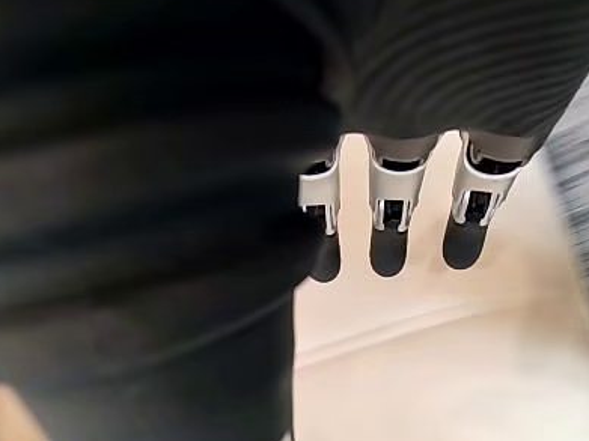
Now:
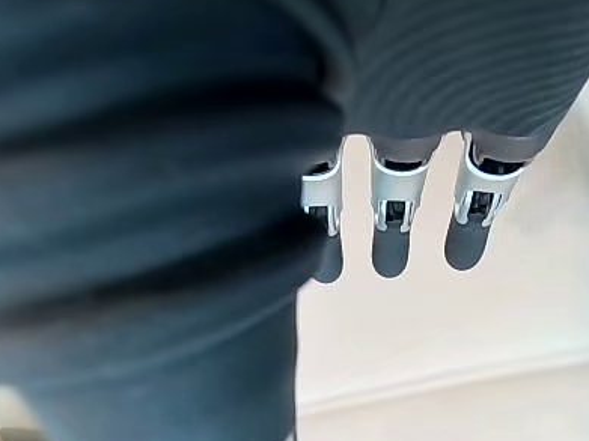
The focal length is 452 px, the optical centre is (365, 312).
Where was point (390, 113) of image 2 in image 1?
on the gripper
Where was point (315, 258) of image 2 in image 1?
on the gripper
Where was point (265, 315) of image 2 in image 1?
on the gripper
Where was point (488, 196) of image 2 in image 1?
on the gripper
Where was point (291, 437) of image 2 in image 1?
on the gripper
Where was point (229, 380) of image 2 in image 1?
on the gripper
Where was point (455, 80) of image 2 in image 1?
on the gripper
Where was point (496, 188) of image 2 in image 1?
on the gripper
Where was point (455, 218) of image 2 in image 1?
on the gripper
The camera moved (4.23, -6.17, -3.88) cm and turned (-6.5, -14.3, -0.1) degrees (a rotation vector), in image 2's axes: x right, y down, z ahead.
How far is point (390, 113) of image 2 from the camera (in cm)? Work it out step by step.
Same point in image 1: it moves with the camera, so can't triangulate
Depth by eye ~ 8.3 cm
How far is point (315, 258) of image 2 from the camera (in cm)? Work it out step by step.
Same point in image 1: it moves with the camera, so can't triangulate
Depth by eye ~ 7.0 cm
